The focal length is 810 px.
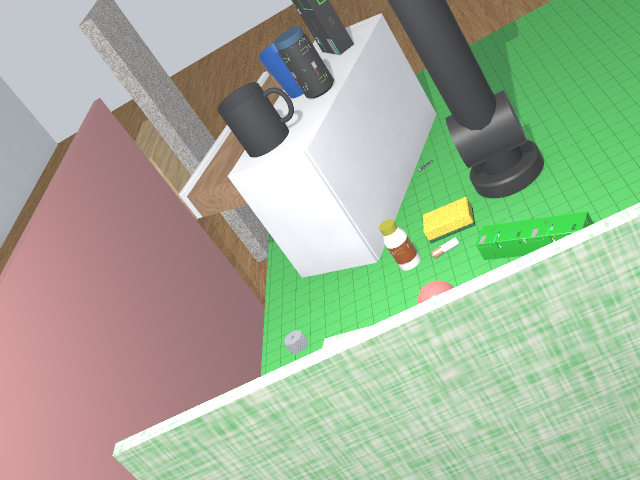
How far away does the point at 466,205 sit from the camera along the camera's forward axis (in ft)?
4.74

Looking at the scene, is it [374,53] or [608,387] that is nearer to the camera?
[608,387]

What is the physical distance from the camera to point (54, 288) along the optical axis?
1.54 m

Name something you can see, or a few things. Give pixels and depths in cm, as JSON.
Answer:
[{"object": "mug", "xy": [255, 118], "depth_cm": 143.5}, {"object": "sponge", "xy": [448, 220], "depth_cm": 143.9}]

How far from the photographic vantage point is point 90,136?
1956 mm

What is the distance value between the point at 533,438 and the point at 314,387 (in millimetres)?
277

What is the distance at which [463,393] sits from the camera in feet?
3.04

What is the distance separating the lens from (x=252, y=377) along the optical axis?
217.2cm

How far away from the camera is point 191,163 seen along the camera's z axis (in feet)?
9.39

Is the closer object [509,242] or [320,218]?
[509,242]

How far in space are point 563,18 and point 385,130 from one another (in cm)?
57.4

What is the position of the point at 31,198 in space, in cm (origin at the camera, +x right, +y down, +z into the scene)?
(-196.0, -28.2, 547.5)

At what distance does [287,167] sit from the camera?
1.42m

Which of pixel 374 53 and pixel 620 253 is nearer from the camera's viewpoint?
pixel 620 253

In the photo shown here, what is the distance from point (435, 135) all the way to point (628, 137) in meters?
0.47

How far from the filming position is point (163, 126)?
109.58 inches

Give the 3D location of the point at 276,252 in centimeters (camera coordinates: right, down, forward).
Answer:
(-9.4, 2.7, 174.7)

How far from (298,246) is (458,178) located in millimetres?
342
